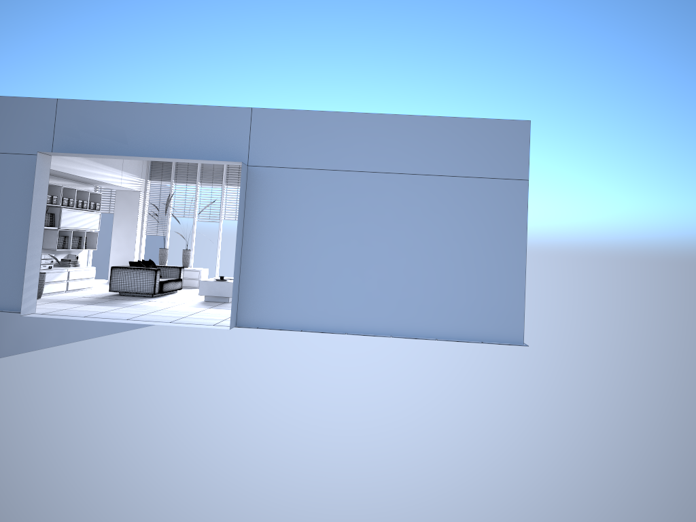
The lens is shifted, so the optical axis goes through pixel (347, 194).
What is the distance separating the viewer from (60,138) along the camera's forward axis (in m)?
8.58

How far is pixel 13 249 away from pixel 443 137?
625cm

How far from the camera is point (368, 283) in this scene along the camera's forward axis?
26.9 ft

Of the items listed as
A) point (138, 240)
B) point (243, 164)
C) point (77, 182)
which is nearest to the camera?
point (243, 164)

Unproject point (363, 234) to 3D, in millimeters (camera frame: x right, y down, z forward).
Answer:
(211, 558, 8260)

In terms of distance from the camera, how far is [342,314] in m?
8.17

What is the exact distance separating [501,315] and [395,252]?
5.41 ft

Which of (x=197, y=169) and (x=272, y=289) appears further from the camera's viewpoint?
(x=197, y=169)

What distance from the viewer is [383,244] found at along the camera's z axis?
8.23 meters

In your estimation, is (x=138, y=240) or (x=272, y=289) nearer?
(x=272, y=289)

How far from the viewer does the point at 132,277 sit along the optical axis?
11.3 metres

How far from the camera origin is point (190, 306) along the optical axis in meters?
10.2

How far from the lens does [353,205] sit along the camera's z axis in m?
8.30

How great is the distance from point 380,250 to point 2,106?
19.2 feet

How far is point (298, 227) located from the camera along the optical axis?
8.31 metres

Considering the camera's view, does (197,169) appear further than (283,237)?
Yes

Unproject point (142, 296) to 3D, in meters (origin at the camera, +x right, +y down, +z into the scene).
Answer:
(-3.89, 1.94, 11.34)

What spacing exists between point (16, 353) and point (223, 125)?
14.3 m

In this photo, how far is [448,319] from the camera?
8098 mm

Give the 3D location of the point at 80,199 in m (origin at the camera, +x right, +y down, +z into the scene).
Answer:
(-5.63, 0.11, 12.61)

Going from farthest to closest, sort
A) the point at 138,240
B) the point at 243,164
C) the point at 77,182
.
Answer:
the point at 138,240
the point at 77,182
the point at 243,164

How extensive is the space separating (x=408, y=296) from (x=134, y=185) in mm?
8517

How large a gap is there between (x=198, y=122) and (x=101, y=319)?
3012 mm
